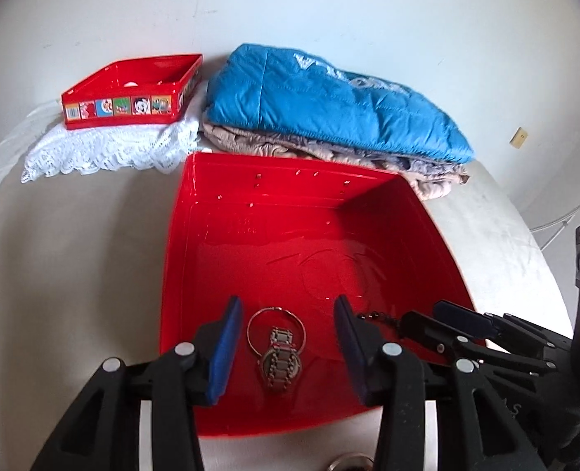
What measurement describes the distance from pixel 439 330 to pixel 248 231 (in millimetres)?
200

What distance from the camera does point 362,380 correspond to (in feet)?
0.225

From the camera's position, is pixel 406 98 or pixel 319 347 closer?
pixel 319 347

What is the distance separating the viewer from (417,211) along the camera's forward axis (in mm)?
260

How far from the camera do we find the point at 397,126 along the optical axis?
33.6cm

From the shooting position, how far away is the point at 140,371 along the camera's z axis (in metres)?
0.068

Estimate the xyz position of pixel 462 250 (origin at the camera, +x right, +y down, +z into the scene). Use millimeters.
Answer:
(270, 22, 330)

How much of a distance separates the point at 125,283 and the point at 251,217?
0.149m

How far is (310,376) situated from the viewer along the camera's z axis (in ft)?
0.595

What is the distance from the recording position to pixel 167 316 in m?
0.133

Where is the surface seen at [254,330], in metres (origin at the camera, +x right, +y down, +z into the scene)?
(-0.029, 0.077, 0.196)

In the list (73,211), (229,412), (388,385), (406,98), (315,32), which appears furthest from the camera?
(315,32)

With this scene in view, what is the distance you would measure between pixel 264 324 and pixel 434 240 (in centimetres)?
19.0

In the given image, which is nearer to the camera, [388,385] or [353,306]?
[388,385]

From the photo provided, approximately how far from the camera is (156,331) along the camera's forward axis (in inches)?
6.83

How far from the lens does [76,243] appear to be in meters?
0.196

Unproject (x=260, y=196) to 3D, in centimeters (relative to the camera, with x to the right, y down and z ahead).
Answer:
(-3.3, -4.4, 28.1)

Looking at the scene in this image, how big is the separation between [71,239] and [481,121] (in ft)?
3.423

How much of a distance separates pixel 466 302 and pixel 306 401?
0.548 ft

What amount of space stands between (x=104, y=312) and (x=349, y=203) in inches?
11.55

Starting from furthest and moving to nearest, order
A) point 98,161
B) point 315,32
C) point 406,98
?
1. point 315,32
2. point 406,98
3. point 98,161

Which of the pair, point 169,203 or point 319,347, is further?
point 169,203

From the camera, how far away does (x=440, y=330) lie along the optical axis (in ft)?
0.415
